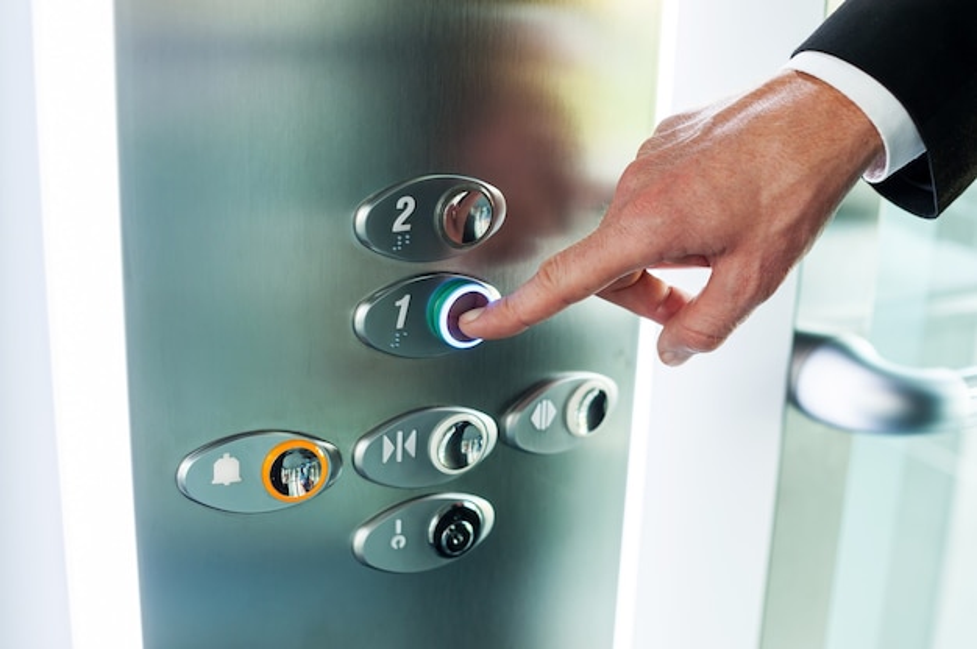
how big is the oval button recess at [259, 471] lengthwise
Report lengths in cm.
approximately 6.8 centimetres
